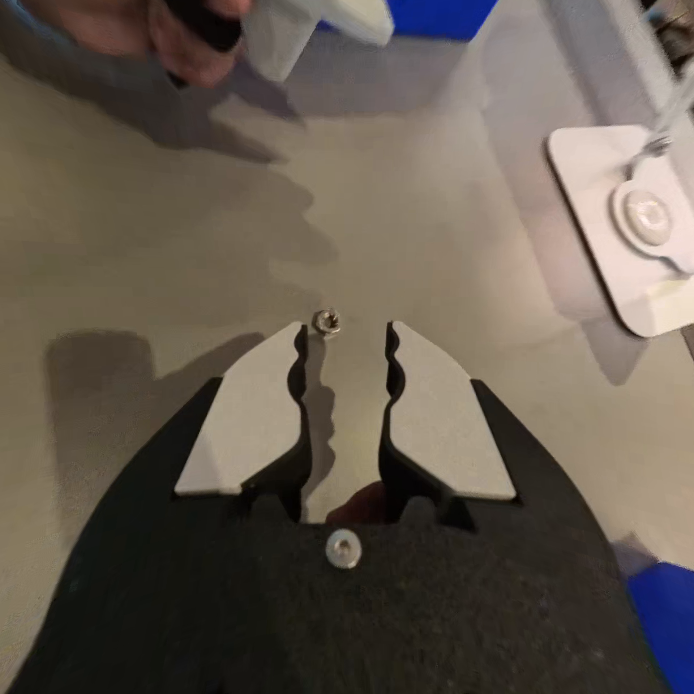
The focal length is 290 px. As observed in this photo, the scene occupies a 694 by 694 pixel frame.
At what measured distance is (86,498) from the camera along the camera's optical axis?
15.4 cm

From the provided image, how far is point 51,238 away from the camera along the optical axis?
0.175 meters

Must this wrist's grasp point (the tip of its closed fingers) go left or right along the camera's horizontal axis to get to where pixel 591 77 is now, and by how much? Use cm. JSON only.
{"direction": "right", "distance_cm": 28.6}

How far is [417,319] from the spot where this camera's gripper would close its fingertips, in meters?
0.097

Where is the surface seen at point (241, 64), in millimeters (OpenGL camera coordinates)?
(-84, 224, -231)

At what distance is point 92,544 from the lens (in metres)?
0.053

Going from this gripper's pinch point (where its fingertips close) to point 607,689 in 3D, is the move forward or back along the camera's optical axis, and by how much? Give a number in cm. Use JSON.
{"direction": "back", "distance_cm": 10.7}

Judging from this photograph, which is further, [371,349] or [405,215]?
[405,215]

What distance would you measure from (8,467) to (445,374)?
0.220m

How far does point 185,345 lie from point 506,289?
25.1 cm

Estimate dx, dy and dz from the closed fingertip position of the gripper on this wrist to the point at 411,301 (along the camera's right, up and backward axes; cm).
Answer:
(5.0, 2.5, -8.2)

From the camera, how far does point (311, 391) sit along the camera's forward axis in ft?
0.634

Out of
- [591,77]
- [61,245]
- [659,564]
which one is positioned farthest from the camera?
[591,77]

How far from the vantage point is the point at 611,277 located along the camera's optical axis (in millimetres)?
275

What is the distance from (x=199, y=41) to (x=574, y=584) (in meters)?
0.254

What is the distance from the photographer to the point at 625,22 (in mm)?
382

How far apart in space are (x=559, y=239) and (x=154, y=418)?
14.19 inches

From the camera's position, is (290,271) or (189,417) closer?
(189,417)

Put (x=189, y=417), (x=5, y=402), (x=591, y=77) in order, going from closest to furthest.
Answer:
1. (x=189, y=417)
2. (x=5, y=402)
3. (x=591, y=77)

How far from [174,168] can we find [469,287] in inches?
9.28

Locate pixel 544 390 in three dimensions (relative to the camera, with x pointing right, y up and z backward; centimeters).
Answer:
(16.1, -3.5, -23.8)

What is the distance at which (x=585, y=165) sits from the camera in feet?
0.983

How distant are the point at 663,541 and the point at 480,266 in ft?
0.876

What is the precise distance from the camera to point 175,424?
0.251 feet

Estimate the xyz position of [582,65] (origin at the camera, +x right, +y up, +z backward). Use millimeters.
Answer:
(276, 330, -341)

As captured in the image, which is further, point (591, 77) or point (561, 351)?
point (591, 77)

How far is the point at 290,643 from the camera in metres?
0.040
